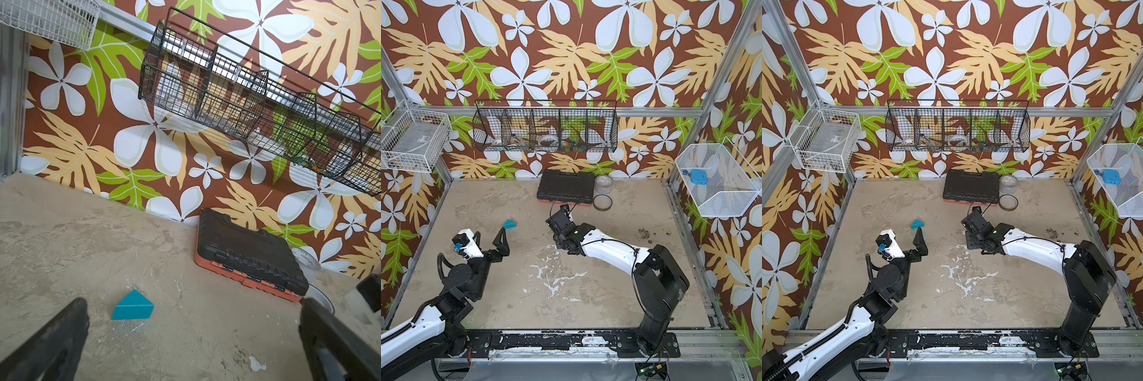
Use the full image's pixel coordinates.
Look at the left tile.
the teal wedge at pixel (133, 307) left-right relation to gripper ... Left.
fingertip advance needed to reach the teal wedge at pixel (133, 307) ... 0.153 metres.
